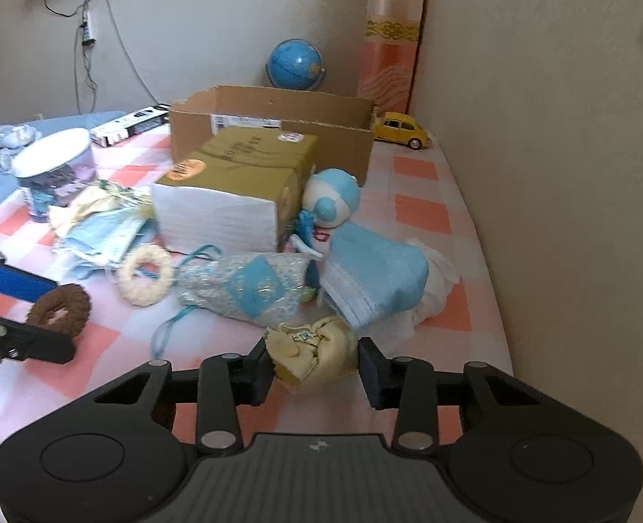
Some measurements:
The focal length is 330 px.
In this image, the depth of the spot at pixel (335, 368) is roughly five inches.
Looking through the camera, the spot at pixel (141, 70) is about forty-seven inches away.
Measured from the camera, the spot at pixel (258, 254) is eight inches away.
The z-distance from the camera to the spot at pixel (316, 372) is five inches.
